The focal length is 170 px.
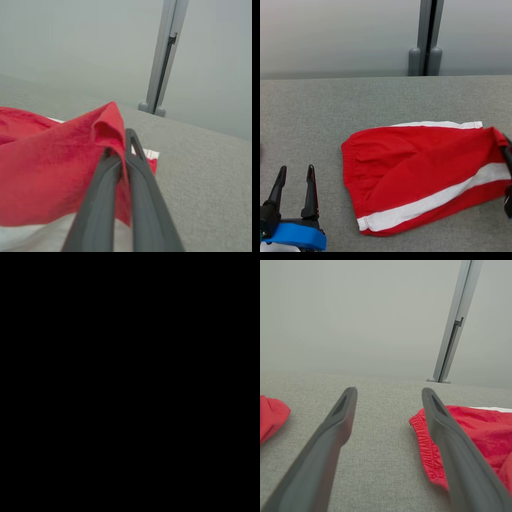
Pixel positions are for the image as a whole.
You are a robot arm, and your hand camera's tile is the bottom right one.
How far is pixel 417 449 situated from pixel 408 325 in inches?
20.19

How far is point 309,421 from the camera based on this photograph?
0.894 feet

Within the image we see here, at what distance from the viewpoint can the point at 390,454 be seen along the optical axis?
22.9 centimetres

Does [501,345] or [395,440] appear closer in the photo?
[395,440]

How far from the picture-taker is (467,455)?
0.209 feet

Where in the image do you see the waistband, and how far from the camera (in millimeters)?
[424,442], 221 millimeters

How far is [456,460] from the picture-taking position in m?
0.065

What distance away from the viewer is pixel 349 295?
1.948 feet

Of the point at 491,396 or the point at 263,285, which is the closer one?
the point at 491,396

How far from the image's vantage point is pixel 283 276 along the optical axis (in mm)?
569

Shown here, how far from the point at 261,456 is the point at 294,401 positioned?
0.120 metres

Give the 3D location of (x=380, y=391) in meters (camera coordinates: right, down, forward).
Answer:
(-0.012, 0.011, 0.376)

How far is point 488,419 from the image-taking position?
29.4 centimetres

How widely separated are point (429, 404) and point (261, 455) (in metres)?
0.229

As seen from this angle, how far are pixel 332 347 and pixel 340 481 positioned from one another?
58.2cm

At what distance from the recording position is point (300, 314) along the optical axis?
2.067 feet

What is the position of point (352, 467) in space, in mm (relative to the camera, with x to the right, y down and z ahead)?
(-40, 99, 210)
